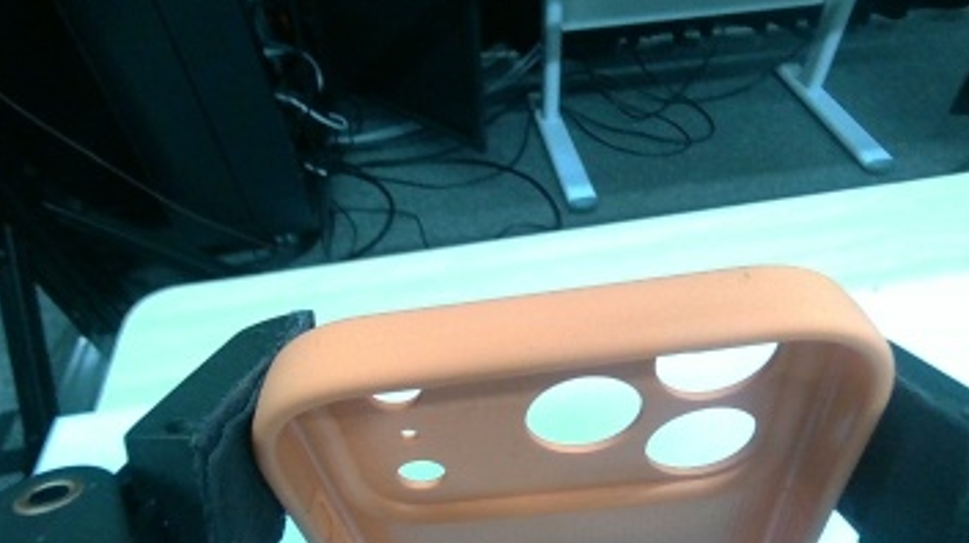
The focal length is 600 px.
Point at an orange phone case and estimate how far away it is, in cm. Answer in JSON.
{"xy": [492, 527], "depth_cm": 9.1}
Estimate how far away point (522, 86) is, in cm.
172.2
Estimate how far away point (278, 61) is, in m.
1.324
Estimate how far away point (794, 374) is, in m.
0.074
